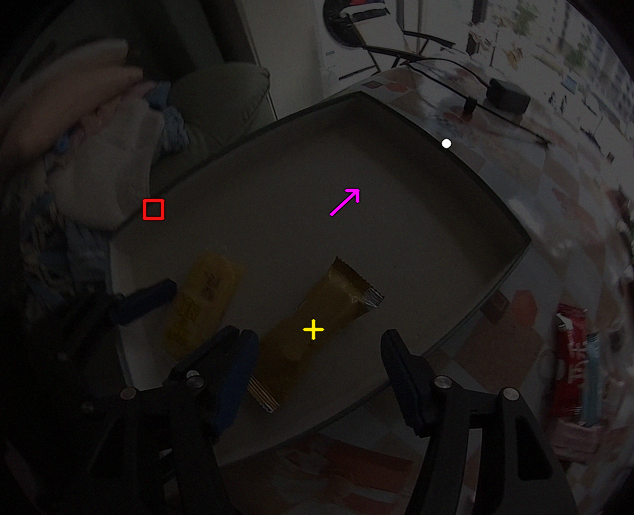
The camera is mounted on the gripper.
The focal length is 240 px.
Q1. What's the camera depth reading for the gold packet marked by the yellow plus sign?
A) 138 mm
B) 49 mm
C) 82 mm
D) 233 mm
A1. A

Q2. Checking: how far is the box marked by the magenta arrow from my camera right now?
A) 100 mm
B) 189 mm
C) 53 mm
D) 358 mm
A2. B

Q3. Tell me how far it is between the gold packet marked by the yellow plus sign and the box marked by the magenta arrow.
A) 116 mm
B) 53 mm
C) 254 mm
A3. A

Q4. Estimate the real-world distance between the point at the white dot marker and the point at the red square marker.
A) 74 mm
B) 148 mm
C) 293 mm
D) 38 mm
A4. C

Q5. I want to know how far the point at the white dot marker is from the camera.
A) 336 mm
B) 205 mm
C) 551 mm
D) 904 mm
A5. B

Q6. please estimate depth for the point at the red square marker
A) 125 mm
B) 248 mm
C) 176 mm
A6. C

